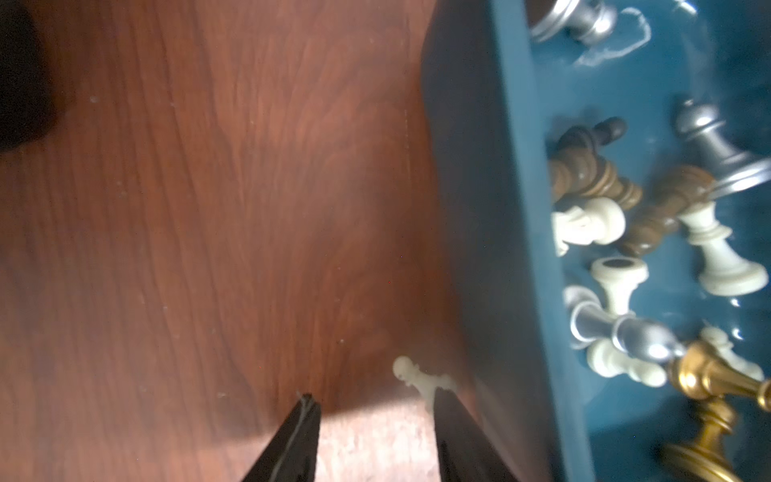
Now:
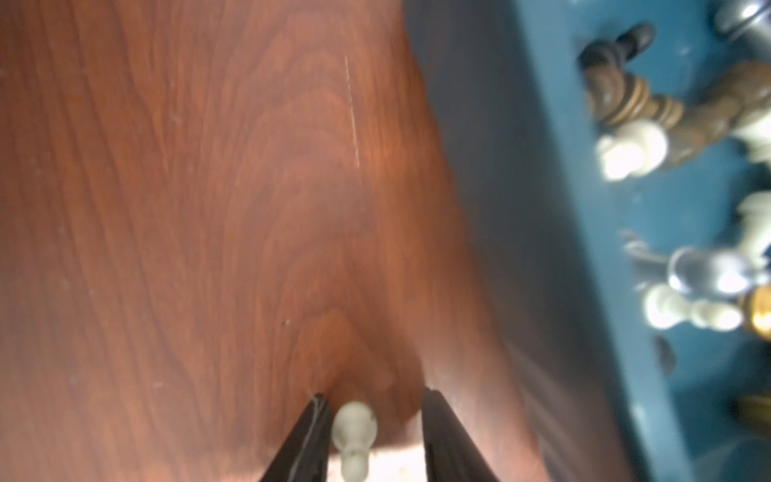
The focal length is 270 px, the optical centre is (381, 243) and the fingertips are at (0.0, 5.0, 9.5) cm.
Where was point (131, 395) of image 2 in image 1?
[196, 403]
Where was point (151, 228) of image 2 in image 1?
[224, 251]
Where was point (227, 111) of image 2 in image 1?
[299, 149]
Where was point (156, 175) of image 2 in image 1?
[231, 202]
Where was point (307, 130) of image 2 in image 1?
[370, 171]
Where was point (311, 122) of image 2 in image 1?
[373, 164]
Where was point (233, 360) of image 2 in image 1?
[290, 373]
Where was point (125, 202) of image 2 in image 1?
[202, 226]
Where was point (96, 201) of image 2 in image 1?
[175, 224]
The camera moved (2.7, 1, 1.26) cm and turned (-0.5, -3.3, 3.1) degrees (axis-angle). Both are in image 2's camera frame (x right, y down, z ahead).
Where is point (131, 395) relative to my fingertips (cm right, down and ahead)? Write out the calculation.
Same point in image 1: (196, 403)
Lens distortion: small
Corrected for the turn = (196, 403) rotated by (0.5, 3.3, -3.1) degrees = (227, 403)
Disparity in x = 227 − 131 = 96 px
Pixels from centre = 227 − 381 = -154 px
Depth = (focal length × move right − pixels from centre × move ahead) / disparity = (270 × 2.7 − (-154) × 1.26) / 96 = (729 − (-194.04)) / 96 = 923.04 / 96 = 9.6 cm
Right of the camera ≈ -8.9 cm
Down from the camera ≈ 5.1 cm
From the fingertips = (right, down, depth) − fingertips = (-8.9, 5.1, 9.6) − (0.0, 5.0, 9.5) = (-8.9, 0.1, 0.1) cm
Would the fingertips close on that exact spot? no
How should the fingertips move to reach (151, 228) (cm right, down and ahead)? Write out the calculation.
Same point in image 1: (224, 251)
Lens distortion: small
Corrected for the turn = (224, 251) rotated by (0.5, 3.3, -3.1) degrees = (245, 256)
Disparity in x = 245 − 151 = 94 px
Pixels from centre = 245 − 381 = -136 px
Depth = (focal length × move right − pixels from centre × move ahead) / disparity = (270 × 2.7 − (-136) × 1.26) / 94 = (729 − (-171.36)) / 94 = 900.36 / 94 = 9.6 cm
Right of the camera = (x − centre x) × depth / focal length = (151 − 381) × 9.6 / 270 = -8.2 cm
Down from the camera = (y − centre y) × depth / focal length = (228 − 243) × 9.6 / 270 = -0.5 cm
From the fingertips = (right, down, depth) − fingertips = (-8.2, -0.5, 9.6) − (0.0, 5.0, 9.5) = (-8.2, -5.5, 0.1) cm
Would the fingertips close on that exact spot? no
